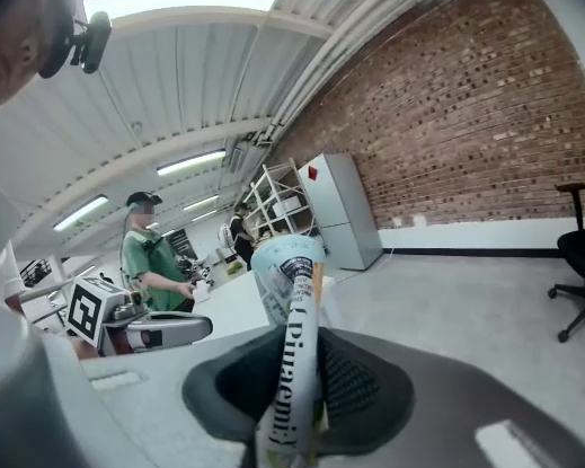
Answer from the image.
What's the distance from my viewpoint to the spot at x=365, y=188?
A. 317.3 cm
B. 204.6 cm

B

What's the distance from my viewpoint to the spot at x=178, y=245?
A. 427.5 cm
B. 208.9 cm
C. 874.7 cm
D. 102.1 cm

A

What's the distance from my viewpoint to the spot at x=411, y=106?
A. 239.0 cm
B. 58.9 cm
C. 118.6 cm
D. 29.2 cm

C

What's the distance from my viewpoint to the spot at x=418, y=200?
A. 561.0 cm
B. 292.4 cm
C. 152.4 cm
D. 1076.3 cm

C

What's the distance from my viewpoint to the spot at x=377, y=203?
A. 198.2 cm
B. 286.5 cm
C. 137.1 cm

A

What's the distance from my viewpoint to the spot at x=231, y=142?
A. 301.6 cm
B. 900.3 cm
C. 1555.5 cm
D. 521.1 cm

A

